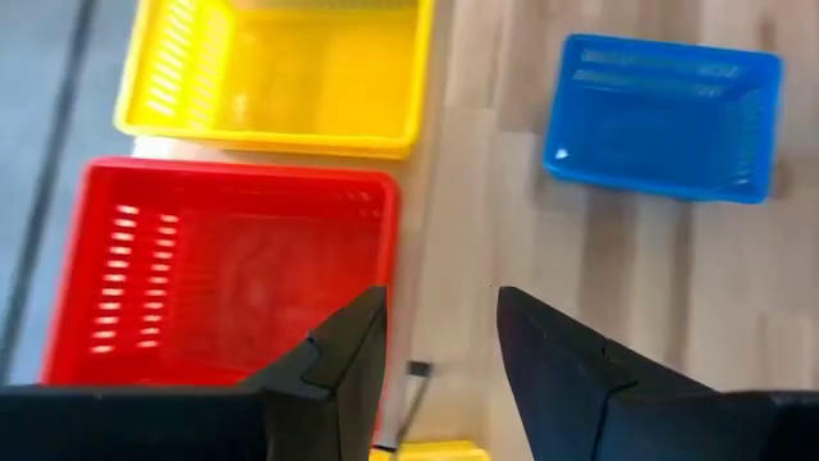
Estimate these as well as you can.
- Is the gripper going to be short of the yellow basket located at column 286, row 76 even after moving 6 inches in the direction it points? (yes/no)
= Yes
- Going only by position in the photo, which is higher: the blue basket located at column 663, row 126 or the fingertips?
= The blue basket located at column 663, row 126
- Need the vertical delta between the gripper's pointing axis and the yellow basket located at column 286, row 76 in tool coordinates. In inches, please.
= up: 2.5
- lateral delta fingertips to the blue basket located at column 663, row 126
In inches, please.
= right: 8.3
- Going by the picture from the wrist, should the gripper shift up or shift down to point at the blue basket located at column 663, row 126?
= up
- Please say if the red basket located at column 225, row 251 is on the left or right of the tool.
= left
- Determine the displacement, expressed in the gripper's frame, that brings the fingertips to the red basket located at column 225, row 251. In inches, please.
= left: 4.9, then down: 1.6, then forward: 5.3
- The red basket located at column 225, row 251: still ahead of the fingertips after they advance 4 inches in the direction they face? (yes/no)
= Yes
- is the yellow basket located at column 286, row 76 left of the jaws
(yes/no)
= Yes
